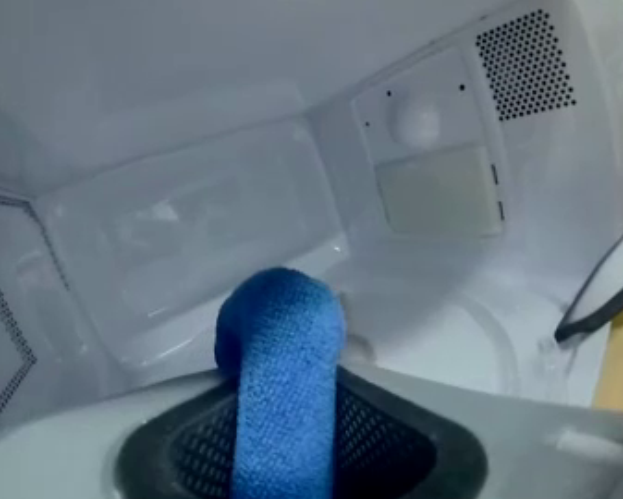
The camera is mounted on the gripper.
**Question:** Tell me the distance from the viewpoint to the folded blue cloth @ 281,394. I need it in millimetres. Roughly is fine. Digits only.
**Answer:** 66

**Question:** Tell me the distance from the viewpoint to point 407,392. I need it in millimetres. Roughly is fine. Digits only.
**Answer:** 78

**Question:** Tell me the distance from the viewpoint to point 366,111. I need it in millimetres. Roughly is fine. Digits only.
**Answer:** 229

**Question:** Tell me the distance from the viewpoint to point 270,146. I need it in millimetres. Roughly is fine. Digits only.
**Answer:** 283

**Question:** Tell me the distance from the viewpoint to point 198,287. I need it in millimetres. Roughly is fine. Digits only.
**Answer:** 271

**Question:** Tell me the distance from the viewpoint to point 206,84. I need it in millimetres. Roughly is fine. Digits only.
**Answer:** 153

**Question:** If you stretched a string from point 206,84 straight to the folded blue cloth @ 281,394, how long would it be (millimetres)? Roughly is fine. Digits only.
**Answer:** 177

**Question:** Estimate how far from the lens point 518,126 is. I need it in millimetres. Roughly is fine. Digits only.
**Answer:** 142

